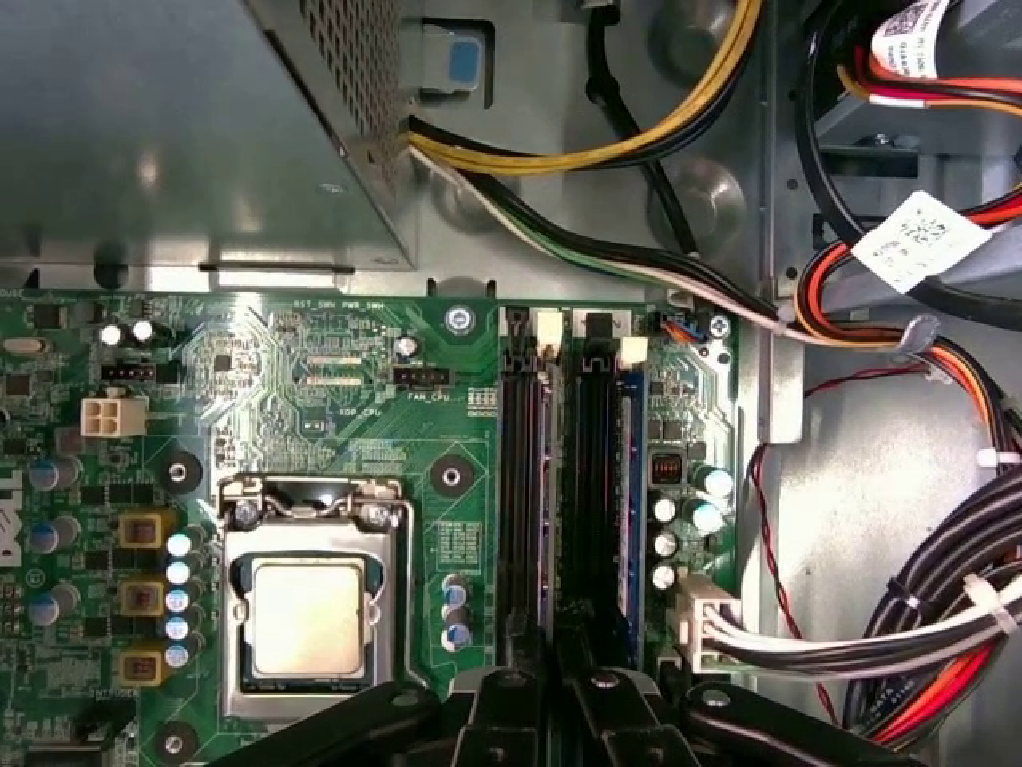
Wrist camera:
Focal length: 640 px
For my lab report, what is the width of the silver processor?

3.1 cm

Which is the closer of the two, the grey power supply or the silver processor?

The grey power supply

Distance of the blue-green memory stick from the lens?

15.5 cm

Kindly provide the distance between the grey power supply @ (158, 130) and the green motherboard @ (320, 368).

9.5 cm

